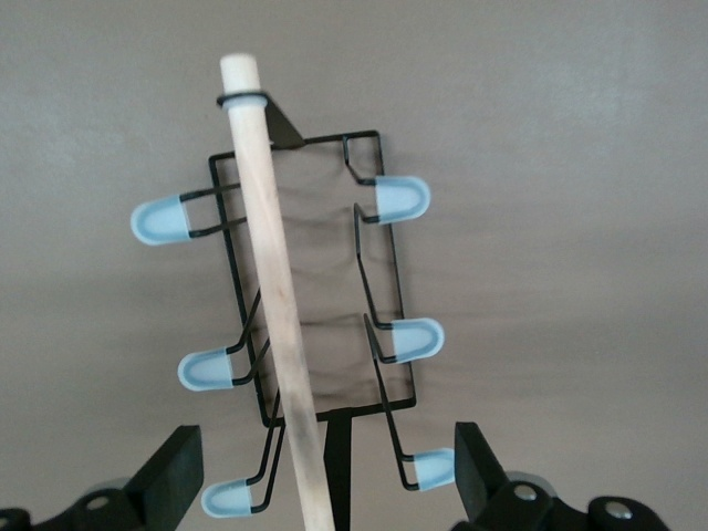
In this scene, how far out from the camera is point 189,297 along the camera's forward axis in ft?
1.15

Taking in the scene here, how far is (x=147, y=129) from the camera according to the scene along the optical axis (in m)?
0.33

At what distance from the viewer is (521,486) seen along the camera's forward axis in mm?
106

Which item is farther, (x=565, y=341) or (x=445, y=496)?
(x=445, y=496)

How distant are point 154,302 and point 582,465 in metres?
0.40

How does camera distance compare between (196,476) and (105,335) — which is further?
(105,335)

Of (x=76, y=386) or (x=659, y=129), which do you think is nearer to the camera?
(x=659, y=129)

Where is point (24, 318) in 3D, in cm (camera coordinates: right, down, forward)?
(-27.5, 4.0, 35.1)

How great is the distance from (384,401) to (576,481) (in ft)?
0.65

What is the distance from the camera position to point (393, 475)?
15.08 inches

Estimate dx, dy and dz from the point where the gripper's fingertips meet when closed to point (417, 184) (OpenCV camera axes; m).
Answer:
(0.038, -0.101, 0.030)

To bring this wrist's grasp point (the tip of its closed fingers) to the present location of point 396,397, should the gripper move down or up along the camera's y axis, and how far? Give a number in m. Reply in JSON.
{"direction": "down", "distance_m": 0.048}

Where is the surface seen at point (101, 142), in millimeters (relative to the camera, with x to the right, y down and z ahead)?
(-198, -99, 328)

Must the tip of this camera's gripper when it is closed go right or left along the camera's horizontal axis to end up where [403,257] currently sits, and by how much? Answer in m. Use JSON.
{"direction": "right", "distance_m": 0.047}

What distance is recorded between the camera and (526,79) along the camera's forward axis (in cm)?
32.5

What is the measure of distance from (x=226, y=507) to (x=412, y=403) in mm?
191

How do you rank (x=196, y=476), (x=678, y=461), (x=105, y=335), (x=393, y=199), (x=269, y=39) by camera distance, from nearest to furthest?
1. (x=196, y=476)
2. (x=393, y=199)
3. (x=269, y=39)
4. (x=105, y=335)
5. (x=678, y=461)

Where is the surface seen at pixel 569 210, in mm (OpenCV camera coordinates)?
(171, -48, 344)

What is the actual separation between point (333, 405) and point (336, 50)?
0.29 m

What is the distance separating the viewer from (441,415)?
0.37 meters

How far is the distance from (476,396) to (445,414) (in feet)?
0.10

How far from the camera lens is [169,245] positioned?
343 millimetres

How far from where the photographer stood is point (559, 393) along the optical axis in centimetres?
37.2

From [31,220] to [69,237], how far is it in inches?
1.22

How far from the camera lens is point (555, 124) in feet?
1.09

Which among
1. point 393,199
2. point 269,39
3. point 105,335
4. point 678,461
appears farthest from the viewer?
point 678,461

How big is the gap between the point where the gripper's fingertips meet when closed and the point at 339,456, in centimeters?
15.2
